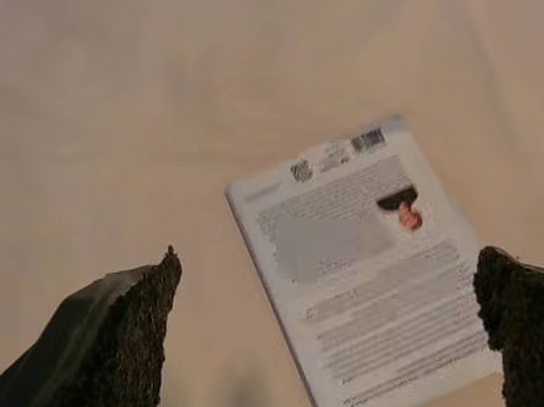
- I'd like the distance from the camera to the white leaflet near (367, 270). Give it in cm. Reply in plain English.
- The distance from the camera to the white leaflet near (367, 270) is 33.5 centimeters.
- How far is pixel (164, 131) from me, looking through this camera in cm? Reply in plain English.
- The camera sees pixel (164, 131) at a depth of 41.0 centimeters.
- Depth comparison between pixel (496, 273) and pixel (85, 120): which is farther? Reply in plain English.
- Comparing how far pixel (496, 273) and pixel (85, 120) are from the camera, the farther is pixel (85, 120).
